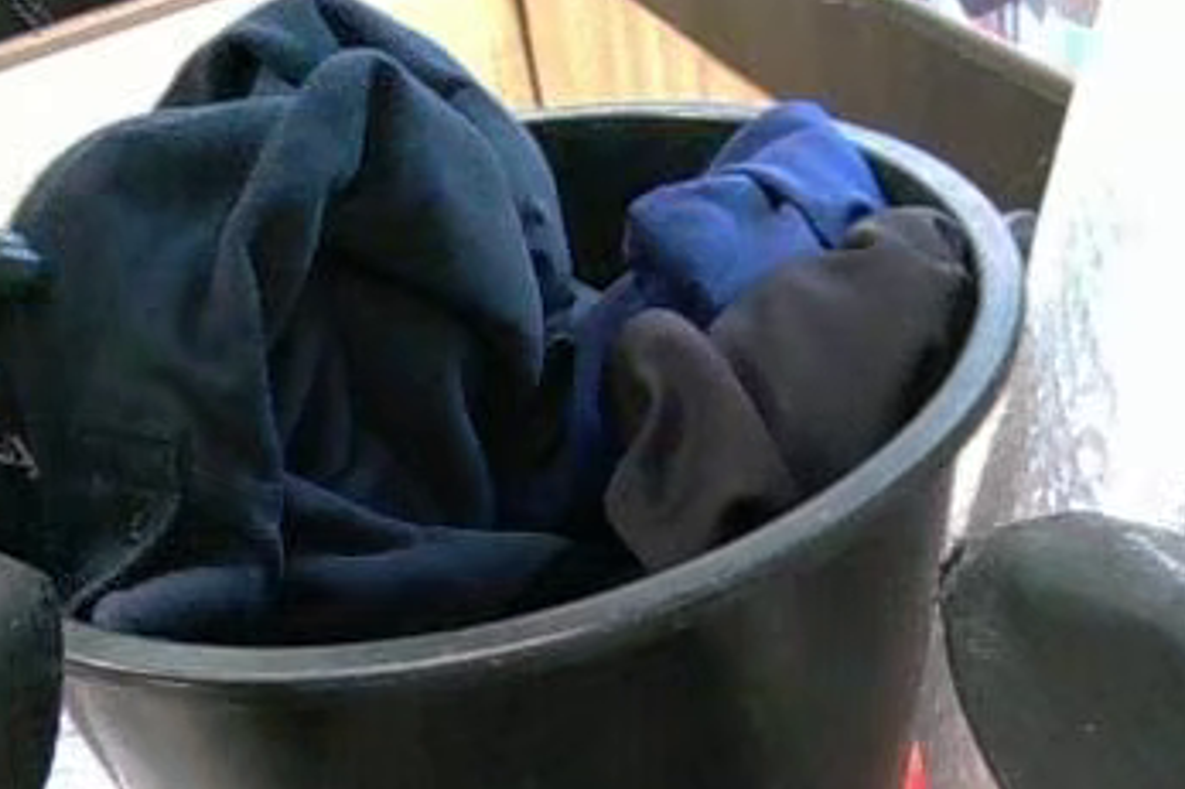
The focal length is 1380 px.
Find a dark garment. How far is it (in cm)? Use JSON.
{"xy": [739, 418], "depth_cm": 29.6}
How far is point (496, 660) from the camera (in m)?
0.260
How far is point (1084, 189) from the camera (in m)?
0.266
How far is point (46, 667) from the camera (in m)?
0.098
